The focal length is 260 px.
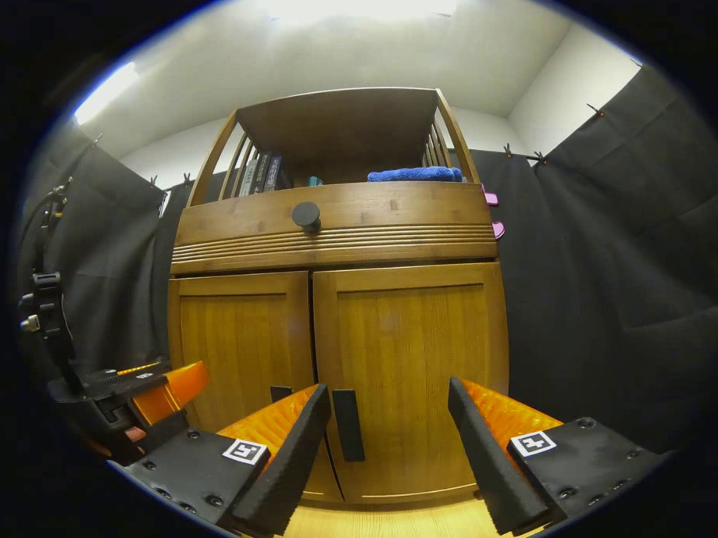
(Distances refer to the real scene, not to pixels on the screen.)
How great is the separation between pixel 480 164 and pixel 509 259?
1.806 feet

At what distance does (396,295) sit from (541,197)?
111.8 centimetres

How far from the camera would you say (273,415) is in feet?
0.323

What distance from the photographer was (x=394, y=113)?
613 mm

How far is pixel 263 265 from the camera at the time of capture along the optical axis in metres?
0.366

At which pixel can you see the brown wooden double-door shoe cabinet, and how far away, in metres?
(337, 302), 0.348 metres

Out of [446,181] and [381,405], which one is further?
[446,181]

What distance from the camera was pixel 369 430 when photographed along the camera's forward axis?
29.4 cm

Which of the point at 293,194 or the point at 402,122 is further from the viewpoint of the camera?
the point at 402,122

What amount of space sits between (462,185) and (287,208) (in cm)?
30.4

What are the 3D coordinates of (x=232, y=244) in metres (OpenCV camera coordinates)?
(-0.213, -0.049, 0.382)

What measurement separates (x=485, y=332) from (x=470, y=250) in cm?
14.2

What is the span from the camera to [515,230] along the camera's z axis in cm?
91.1

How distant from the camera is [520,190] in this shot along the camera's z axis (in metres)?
0.960

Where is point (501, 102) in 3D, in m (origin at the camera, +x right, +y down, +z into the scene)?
(1.321, -1.873, 1.608)

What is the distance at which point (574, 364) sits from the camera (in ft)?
2.285

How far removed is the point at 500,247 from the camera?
0.899 metres
